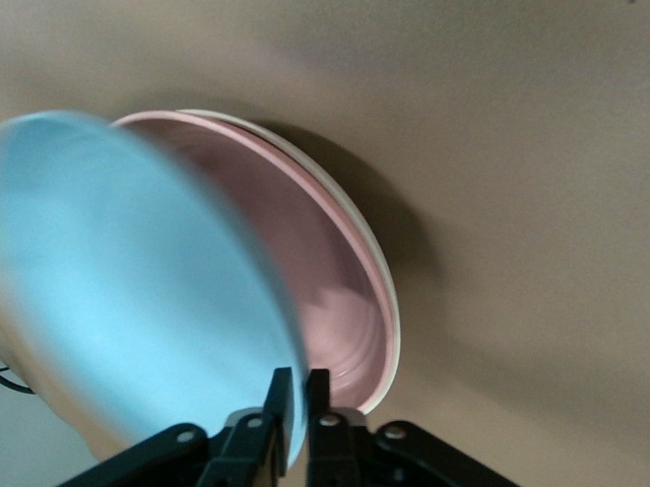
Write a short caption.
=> A black gripper holds a blue dish in front of a pink one and an off-white one.
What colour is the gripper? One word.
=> Black
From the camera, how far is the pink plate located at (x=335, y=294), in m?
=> It's 0.220 metres away.
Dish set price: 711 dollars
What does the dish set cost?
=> 711 dollars
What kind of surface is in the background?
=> A plain beige surface
